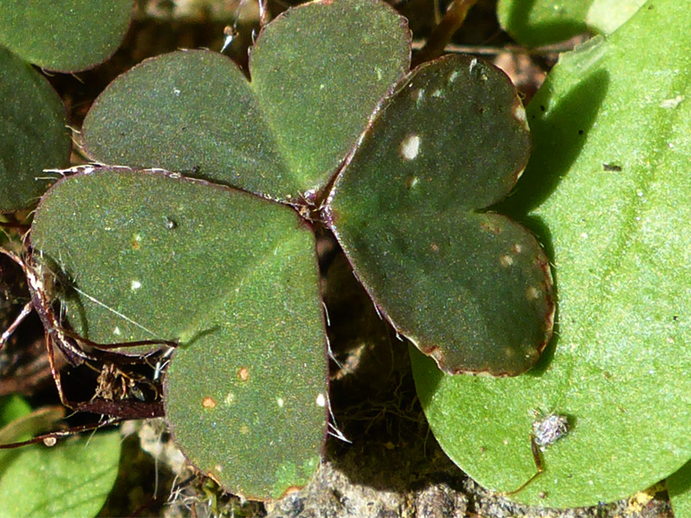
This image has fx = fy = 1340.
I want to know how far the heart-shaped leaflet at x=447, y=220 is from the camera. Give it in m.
roughly 0.044 m
